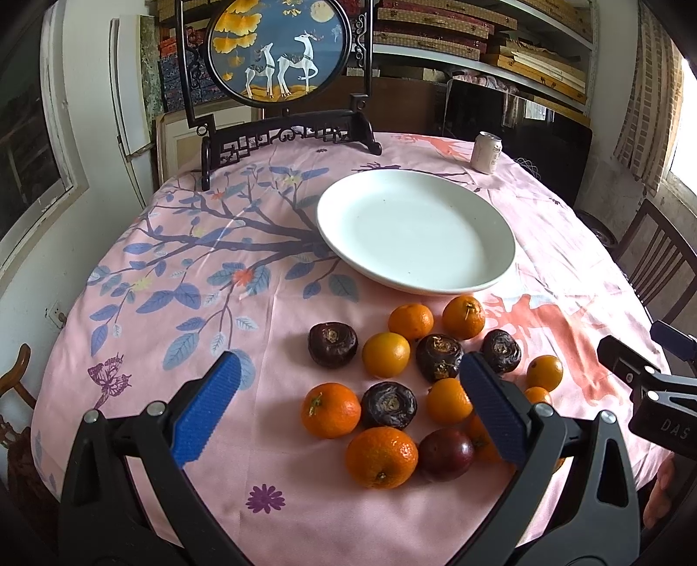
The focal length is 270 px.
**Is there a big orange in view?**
yes

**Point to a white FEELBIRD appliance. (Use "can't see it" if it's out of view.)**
can't see it

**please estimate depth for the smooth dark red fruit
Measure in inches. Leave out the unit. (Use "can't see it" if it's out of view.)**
5.2

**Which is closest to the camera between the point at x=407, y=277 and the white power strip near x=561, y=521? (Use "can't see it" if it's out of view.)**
can't see it

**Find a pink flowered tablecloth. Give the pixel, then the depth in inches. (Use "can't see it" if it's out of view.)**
x=270, y=436, 6.5 in

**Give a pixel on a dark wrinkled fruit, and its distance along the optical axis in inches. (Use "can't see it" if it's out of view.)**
x=389, y=404, 6.7 in

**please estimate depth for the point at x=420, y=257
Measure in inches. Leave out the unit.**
11.7

